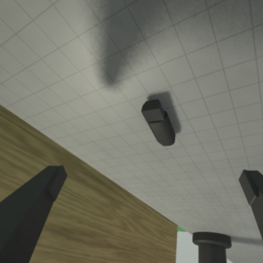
The plug is located 3.4 cm from the end effector's fingertips.
